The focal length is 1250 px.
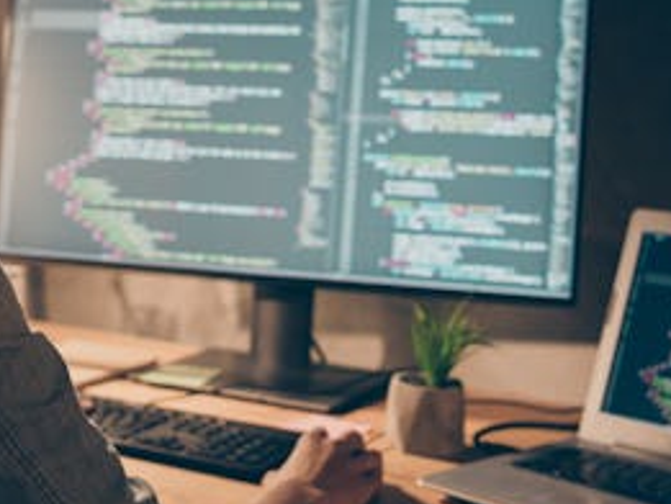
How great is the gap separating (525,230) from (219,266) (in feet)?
1.16

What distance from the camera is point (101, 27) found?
1.50 meters

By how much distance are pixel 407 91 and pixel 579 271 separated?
1.00ft

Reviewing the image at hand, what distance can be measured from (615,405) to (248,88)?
530 mm

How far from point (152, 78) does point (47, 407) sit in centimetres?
80

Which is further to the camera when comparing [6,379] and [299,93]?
[299,93]

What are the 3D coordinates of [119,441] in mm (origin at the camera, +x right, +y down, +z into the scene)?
(-209, 183, 1202)

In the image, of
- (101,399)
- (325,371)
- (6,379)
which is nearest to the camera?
(6,379)

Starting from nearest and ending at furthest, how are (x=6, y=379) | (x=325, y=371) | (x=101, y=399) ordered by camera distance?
1. (x=6, y=379)
2. (x=101, y=399)
3. (x=325, y=371)

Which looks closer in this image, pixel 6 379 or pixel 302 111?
pixel 6 379

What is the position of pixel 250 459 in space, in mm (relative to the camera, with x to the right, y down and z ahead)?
(-79, 189, 1159)

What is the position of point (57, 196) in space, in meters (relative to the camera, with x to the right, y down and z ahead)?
(-0.35, -0.07, 1.53)

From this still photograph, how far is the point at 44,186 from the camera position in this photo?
1.54m

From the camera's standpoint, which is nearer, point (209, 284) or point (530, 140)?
point (530, 140)

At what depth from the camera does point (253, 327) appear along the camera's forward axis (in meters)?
1.54

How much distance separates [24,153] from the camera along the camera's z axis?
1.54 meters

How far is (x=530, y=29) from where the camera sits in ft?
4.52

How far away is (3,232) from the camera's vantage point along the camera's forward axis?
1.55m

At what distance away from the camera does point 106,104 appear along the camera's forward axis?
1.51m

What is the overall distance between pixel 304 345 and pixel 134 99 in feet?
1.19

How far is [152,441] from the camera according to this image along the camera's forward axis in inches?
47.2

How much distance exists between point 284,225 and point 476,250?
22 centimetres

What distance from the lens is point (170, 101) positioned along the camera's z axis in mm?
1488
